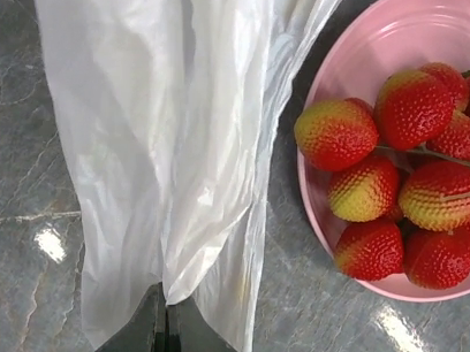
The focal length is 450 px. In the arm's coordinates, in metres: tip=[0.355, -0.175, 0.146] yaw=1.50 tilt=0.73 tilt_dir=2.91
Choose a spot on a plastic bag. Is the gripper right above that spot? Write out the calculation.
Plastic bag: pixel (173, 56)
Going straight down, the gripper lands at: (140, 233)
Offset right in the picture ≈ 0.004 m
Offset up in the picture ≈ 0.077 m
Picture right, in the arm's axes = (cos(yaw), sin(yaw)) = (cos(1.50), sin(1.50)) = (0.071, 0.997)
Picture up, in the arm's axes = (-sin(yaw), cos(yaw)) = (-0.997, 0.071)
Move = offset right · picture right + offset up · picture up = 0.004 · (0.071, 0.997) + 0.077 · (-0.997, 0.071) = (-0.076, 0.009) m
Goal = tip + move = (0.355, -0.175) + (-0.076, 0.009) = (0.279, -0.166) m
Distance to move = √((-0.076)² + 0.009²) = 0.077 m
Lined up (within 0.02 m)? 0.077 ≥ 0.02, so no
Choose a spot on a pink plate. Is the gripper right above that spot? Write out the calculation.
Pink plate: pixel (468, 22)
Going straight down, the gripper lands at: (140, 233)
Offset right in the picture ≈ 0.206 m
Offset up in the picture ≈ 0.129 m
Picture right, in the arm's axes = (cos(yaw), sin(yaw)) = (cos(1.50), sin(1.50)) = (0.071, 0.997)
Picture up, in the arm's axes = (-sin(yaw), cos(yaw)) = (-0.997, 0.071)
Move = offset right · picture right + offset up · picture up = 0.206 · (0.071, 0.997) + 0.129 · (-0.997, 0.071) = (-0.114, 0.215) m
Goal = tip + move = (0.355, -0.175) + (-0.114, 0.215) = (0.241, 0.040) m
Distance to move = √((-0.114)² + 0.215²) = 0.243 m
Lined up (within 0.02 m)? 0.243 ≥ 0.02, so no
